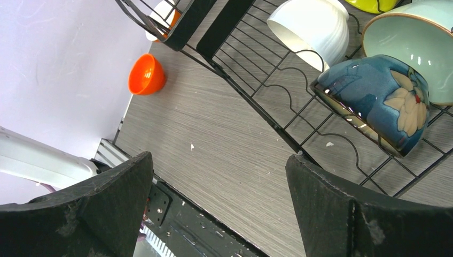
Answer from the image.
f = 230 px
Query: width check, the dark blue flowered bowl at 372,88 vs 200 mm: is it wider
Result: nope
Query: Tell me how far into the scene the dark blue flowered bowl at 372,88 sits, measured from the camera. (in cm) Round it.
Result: Somewhere near 21 cm.
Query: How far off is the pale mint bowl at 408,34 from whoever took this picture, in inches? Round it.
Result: Roughly 9 in.
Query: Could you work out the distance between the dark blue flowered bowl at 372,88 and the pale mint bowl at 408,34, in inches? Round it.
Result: About 4 in, straight-line.
